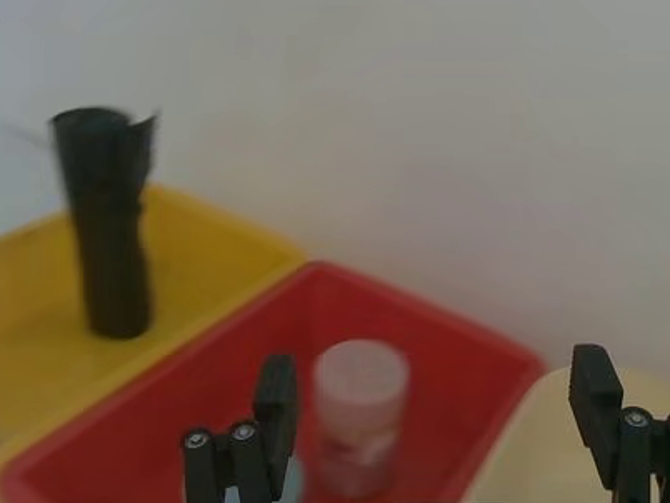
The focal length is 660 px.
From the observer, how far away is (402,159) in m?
0.443

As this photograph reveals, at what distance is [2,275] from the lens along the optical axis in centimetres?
47.8

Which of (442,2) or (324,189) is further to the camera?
(324,189)

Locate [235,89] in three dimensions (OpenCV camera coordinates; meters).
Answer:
(-0.076, -0.126, 0.511)

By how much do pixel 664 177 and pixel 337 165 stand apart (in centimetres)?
22.7

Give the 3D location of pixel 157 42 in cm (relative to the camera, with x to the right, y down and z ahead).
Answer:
(-14.4, -17.1, 54.3)

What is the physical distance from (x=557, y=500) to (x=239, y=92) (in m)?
0.362

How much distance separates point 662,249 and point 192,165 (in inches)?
15.39

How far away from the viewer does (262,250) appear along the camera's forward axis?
48.8cm

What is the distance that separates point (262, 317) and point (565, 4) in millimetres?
258

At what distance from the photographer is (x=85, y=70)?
62.0 cm

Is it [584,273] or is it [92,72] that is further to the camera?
[92,72]

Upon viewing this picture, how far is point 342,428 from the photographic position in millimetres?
345

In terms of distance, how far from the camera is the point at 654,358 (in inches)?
15.47

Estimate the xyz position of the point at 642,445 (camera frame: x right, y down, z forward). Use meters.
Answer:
(0.067, 0.042, 0.138)

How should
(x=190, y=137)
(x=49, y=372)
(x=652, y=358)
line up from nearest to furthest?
1. (x=652, y=358)
2. (x=49, y=372)
3. (x=190, y=137)

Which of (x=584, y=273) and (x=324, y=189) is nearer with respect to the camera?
(x=584, y=273)

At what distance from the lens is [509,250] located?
1.386 feet

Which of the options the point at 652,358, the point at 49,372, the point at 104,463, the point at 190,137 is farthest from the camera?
the point at 190,137

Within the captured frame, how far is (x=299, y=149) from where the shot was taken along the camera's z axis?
49.7cm

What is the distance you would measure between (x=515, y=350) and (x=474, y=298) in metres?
0.071

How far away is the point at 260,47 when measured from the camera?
47.6 centimetres

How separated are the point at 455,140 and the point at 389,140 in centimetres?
5.2
